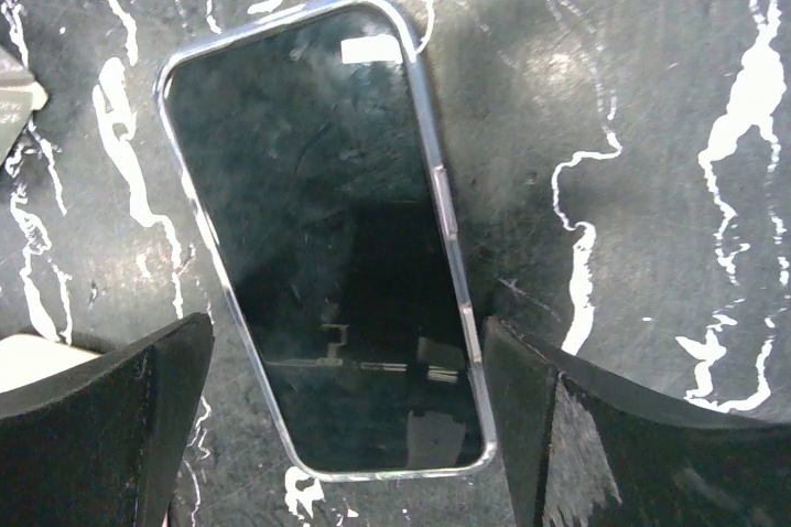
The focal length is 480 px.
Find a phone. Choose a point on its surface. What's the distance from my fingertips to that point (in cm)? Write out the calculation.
Where the fingertips would meet: pixel (343, 324), depth ~ 14.9 cm
Phone: pixel (294, 103), depth ~ 13.3 cm
Ahead = object depth - fingertip depth = 13.3 - 14.9 = -1.6 cm
Right of the fingertips ~ -1.3 cm
Down from the fingertips ~ -6.3 cm
Distance = sqrt(ahead**2 + right**2 + down**2) = sqrt((-1.6)**2 + (-1.3)**2 + (-6.3)**2) = 6.6 cm
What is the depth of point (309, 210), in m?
0.144
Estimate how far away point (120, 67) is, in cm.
14.4
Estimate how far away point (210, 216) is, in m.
0.155
